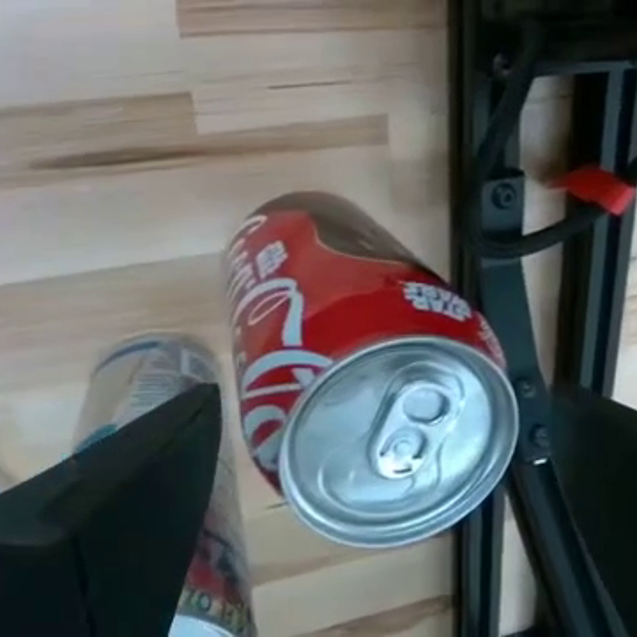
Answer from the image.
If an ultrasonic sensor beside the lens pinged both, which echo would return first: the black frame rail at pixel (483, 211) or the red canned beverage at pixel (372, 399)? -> the red canned beverage
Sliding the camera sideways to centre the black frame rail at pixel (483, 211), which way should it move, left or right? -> right
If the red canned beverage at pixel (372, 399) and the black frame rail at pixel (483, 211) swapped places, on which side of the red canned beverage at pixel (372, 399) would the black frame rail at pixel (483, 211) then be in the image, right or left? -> left
